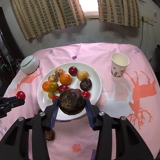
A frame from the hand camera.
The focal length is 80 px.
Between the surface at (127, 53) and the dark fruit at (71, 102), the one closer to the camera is the dark fruit at (71, 102).
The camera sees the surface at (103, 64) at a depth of 349 millimetres.
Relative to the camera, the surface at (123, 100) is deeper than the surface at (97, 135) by 45 millimetres.
